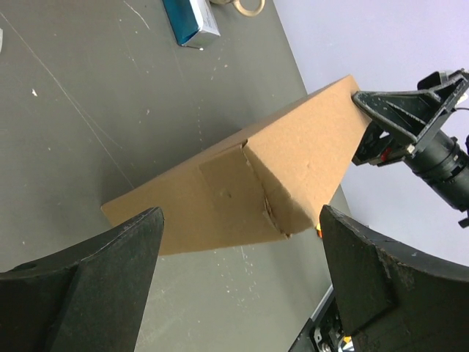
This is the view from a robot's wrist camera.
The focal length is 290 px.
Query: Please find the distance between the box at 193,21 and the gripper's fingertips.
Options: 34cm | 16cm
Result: 34cm
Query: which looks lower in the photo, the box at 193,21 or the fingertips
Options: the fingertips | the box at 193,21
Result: the fingertips
